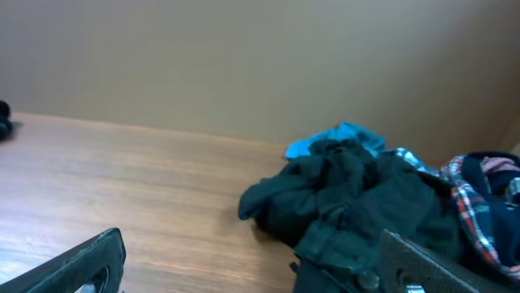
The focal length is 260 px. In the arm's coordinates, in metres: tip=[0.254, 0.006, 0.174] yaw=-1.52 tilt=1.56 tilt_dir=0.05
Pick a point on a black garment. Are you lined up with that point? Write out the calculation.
Black garment: pixel (342, 194)
Going straight down, the gripper lands: below the picture
Offset right in the picture ≈ 0.096 m
Offset up in the picture ≈ 0.156 m
Picture right, in the arm's axes = (cos(yaw), sin(yaw)) = (cos(-1.52), sin(-1.52)) = (0.051, -0.999)
Picture up, in the arm's axes = (-sin(yaw), cos(yaw)) = (0.999, 0.051)
Move = offset right · picture right + offset up · picture up = 0.096 · (0.051, -0.999) + 0.156 · (0.999, 0.051) = (0.161, -0.088) m
New position = tip + move = (0.254, 0.006) + (0.161, -0.088) = (0.415, -0.082) m
Length of the move = √(0.161² + (-0.088)²) = 0.183 m
Lined up (within 0.02 m)? 0.183 ≥ 0.02, so no
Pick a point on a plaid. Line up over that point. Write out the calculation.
Plaid: pixel (472, 204)
Going straight down, the gripper lands: below the picture
Offset right in the picture ≈ 0.214 m
Offset up in the picture ≈ 0.134 m
Picture right, in the arm's axes = (cos(yaw), sin(yaw)) = (cos(-1.52), sin(-1.52)) = (0.051, -0.999)
Picture up, in the arm's axes = (-sin(yaw), cos(yaw)) = (0.999, 0.051)
Move = offset right · picture right + offset up · picture up = 0.214 · (0.051, -0.999) + 0.134 · (0.999, 0.051) = (0.145, -0.207) m
New position = tip + move = (0.254, 0.006) + (0.145, -0.207) = (0.399, -0.201) m
Length of the move = √(0.145² + (-0.207)²) = 0.253 m
Lined up to begin with (within 0.02 m)? 0.253 ≥ 0.02, so no
